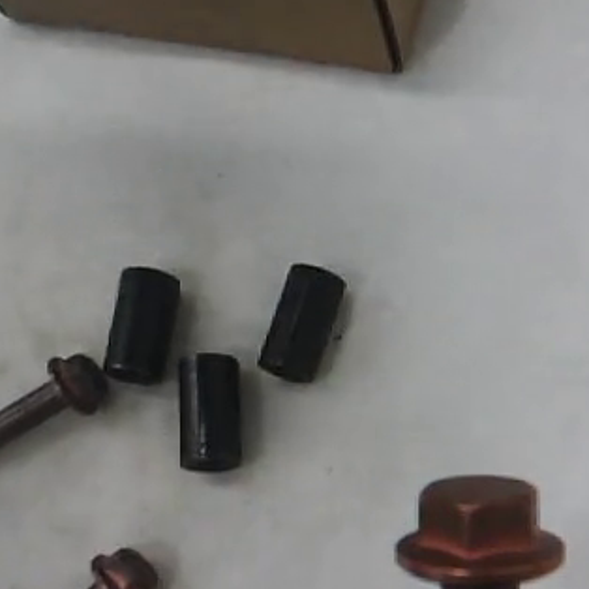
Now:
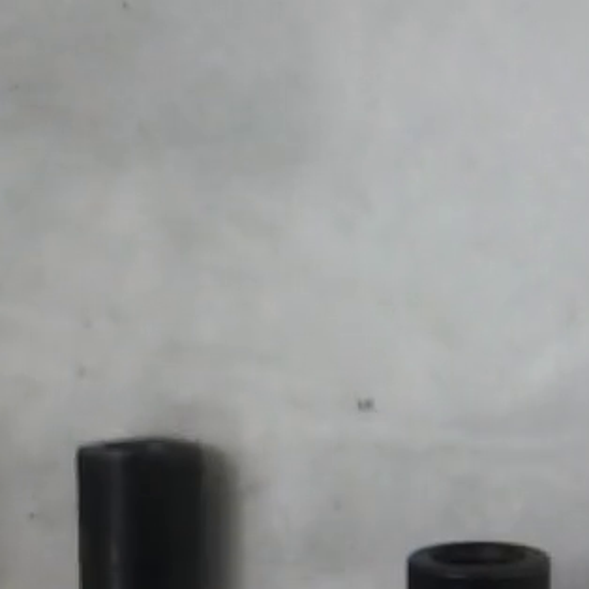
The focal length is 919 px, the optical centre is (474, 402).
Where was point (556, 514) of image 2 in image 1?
[459, 445]
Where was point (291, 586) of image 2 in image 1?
[289, 510]
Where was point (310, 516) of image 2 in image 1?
[301, 463]
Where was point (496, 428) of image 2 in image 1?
[418, 395]
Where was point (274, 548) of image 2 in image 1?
[278, 486]
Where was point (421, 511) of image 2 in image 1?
[373, 452]
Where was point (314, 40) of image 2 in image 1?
[297, 182]
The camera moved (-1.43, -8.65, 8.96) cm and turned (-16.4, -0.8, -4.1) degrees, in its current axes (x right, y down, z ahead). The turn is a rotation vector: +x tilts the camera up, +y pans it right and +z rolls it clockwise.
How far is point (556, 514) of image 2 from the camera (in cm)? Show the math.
Same point in image 1: (459, 445)
Lens distortion: small
Corrected for the turn = (459, 445) rotated by (16.4, 0.8, 4.1) degrees = (478, 177)
Disparity in y = 177 − 514 = -337 px
Pixels from centre = 177 − 402 = -225 px
Depth = (focal length × move down − pixels from centre × move ahead) / disparity = (919 × (-8.65) − (-225) × 8.96) / (-337) = (-7949.35 − (-2016)) / (-337) = -5933.35 / (-337) = 17.6 cm
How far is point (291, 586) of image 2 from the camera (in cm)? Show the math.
Same point in image 1: (289, 510)
Lens distortion: small
Corrected for the turn = (289, 510) rotated by (16.4, 0.8, 4.1) degrees = (303, 232)
Disparity in y = 232 − 586 = -354 px
Pixels from centre = 232 − 402 = -170 px
Depth = (focal length × move down − pixels from centre × move ahead) / disparity = (919 × (-8.65) − (-170) × 8.96) / (-354) = (-7949.35 − (-1523.2)) / (-354) = -6426.15 / (-354) = 18.2 cm
